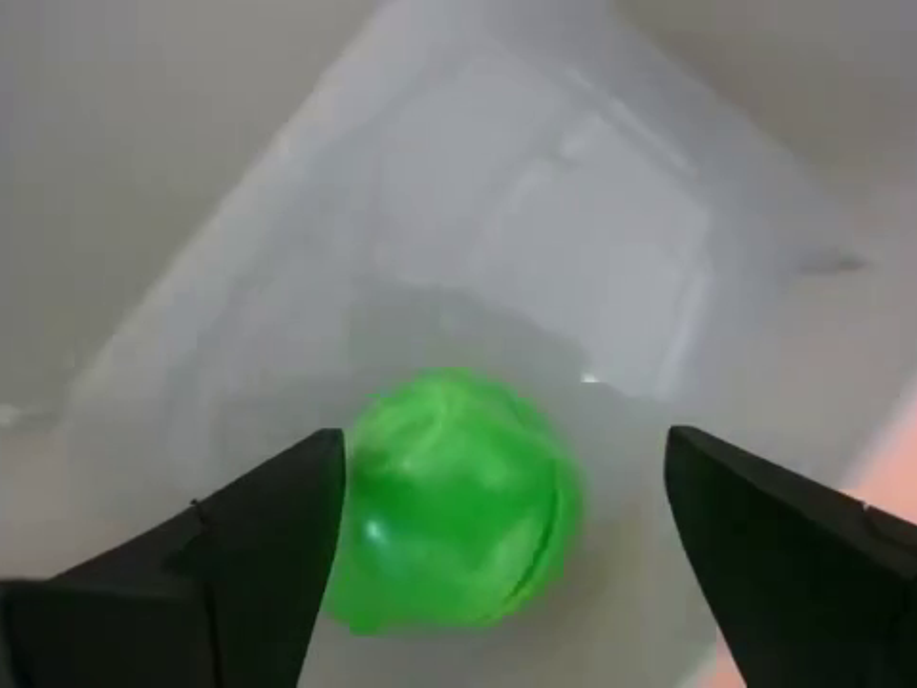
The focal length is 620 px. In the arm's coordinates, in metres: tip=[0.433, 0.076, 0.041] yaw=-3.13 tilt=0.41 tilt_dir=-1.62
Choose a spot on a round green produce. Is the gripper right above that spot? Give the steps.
Round green produce: pixel (451, 501)
Where the gripper would land: (500, 447)
Gap right in the image ≈ -0.009 m
Gap up in the image ≈ -0.010 m
Image right, in the arm's axes = (cos(yaw), sin(yaw)) = (cos(-3.13), sin(-3.13)) = (-1.000, -0.012)
Image up, in the arm's axes = (-sin(yaw), cos(yaw)) = (0.012, -1.000)
Move = gap right × image right + gap up × image up = -0.009 × (-1.000, -0.012) + (-0.010) × (0.012, -1.000) = (0.009, 0.010) m
Target = tip + move = (0.433, 0.076) + (0.009, 0.010) = (0.442, 0.086) m
Length of the move = √(0.009² + 0.010²) = 0.013 m
Lined up (within 0.02 m)? 0.013 < 0.02, so yes
